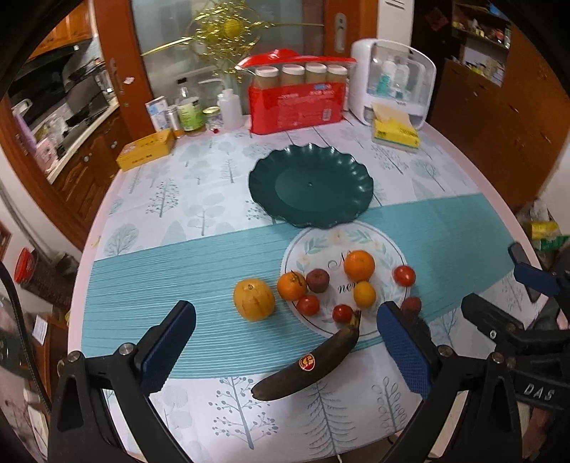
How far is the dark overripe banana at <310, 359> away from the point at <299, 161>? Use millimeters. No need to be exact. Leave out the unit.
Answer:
391
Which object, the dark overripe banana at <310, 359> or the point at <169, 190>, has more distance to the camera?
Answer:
point at <169, 190>
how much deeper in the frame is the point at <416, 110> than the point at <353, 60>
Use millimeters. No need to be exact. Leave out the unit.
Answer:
68
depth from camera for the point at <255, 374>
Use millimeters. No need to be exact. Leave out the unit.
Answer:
240
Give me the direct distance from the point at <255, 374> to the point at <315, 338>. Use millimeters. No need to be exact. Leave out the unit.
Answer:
91
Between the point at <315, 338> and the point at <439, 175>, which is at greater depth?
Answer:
point at <439, 175>
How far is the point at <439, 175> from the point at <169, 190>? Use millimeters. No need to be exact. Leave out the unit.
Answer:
679
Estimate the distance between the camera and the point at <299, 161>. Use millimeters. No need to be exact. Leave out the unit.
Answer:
461
